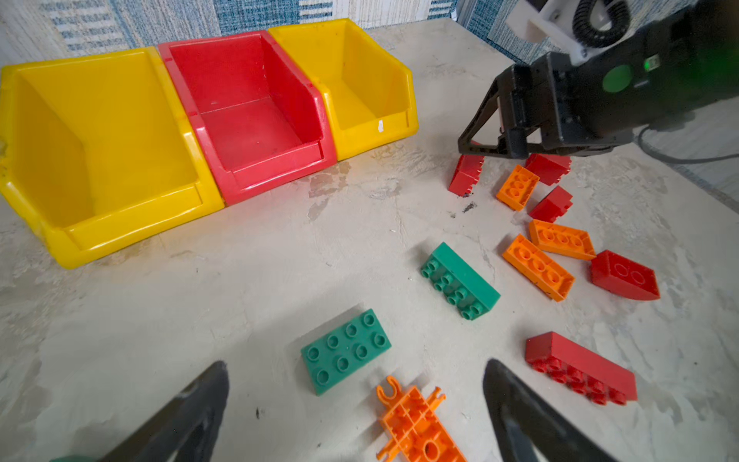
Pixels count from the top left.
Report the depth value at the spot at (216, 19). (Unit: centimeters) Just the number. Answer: 41.3
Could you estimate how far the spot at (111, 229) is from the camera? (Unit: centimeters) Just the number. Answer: 20.4
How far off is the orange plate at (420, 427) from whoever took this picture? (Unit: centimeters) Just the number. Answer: 17.5
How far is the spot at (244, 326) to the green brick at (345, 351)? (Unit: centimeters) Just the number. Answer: 8.7
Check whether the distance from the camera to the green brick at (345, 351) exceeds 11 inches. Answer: No
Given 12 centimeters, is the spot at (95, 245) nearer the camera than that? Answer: No
